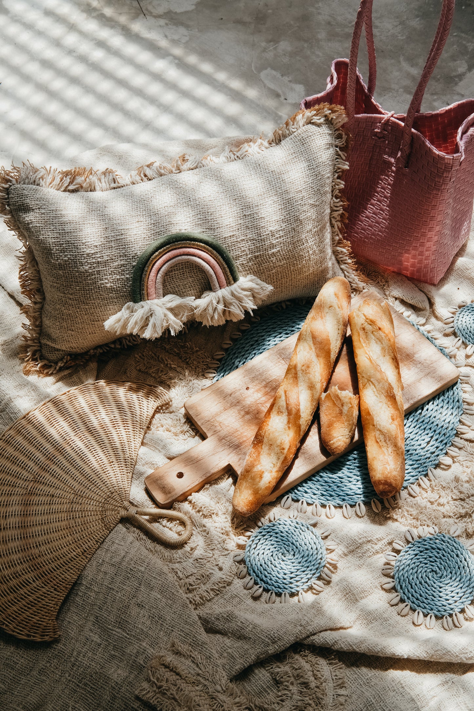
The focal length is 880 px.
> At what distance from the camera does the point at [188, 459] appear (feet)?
4.0
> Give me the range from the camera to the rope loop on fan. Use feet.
3.8
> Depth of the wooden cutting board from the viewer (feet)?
4.1
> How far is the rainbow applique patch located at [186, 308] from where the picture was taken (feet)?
4.1
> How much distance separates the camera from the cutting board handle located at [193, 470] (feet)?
4.0
